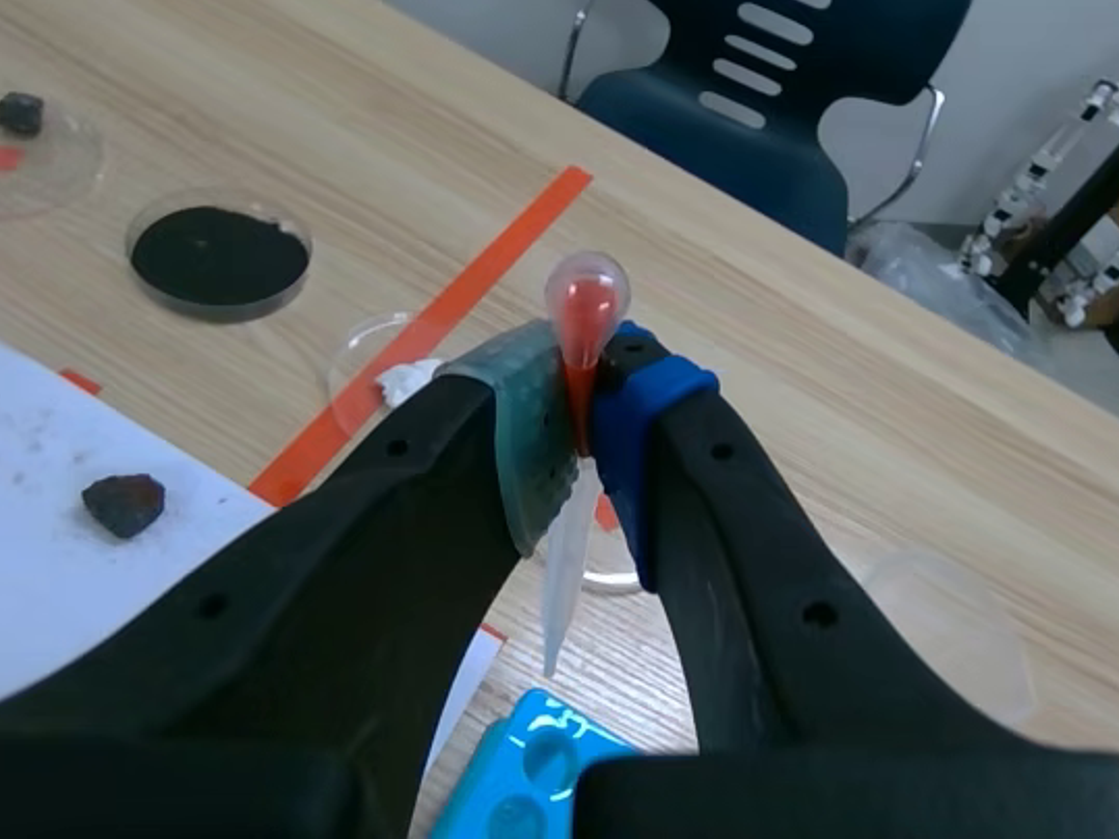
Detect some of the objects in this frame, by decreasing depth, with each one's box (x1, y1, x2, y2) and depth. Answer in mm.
1. clear plastic bag: [853, 222, 1048, 370], 1743 mm
2. petri dish: [864, 548, 1036, 727], 445 mm
3. petri dish: [326, 312, 461, 436], 434 mm
4. black powder: [131, 206, 309, 322], 430 mm
5. petri dish: [534, 500, 642, 596], 399 mm
6. orange tape strip: [249, 166, 592, 507], 389 mm
7. dark rock: [81, 473, 164, 540], 327 mm
8. blue plastic tray: [430, 689, 635, 839], 263 mm

